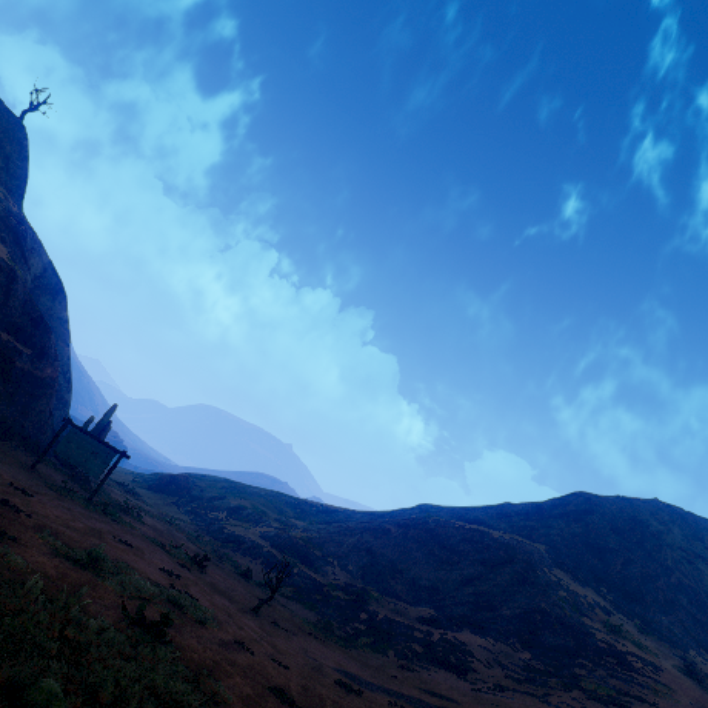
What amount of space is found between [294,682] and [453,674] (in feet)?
42.2

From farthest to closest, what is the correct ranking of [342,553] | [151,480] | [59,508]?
[151,480], [342,553], [59,508]

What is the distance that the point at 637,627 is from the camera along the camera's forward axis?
30.6m

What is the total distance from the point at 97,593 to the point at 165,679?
2.96 m

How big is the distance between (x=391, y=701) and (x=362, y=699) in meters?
1.72

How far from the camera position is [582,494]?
167 ft

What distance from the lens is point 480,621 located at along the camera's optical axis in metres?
27.2

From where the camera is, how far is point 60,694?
4.43 m

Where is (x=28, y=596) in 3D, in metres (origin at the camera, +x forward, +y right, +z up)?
(6.24, -4.16, -3.08)

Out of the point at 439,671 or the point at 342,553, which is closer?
the point at 439,671

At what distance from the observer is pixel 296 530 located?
4176 centimetres

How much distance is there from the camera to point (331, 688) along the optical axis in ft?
38.8

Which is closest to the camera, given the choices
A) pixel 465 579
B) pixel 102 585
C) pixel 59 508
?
pixel 102 585

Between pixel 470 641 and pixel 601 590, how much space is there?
17607 millimetres

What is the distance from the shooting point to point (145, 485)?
164 feet

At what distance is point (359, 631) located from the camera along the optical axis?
23.7 m

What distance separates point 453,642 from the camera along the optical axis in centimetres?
2331

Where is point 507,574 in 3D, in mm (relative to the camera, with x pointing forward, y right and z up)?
(32368, 9634, -14006)

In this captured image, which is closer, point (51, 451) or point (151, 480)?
point (51, 451)

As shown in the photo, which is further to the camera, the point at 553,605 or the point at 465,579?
the point at 465,579

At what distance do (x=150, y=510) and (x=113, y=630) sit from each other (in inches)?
1163

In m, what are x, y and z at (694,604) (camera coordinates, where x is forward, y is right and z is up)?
(38.05, 24.93, -18.32)

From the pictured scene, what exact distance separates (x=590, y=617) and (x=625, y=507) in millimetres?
23875
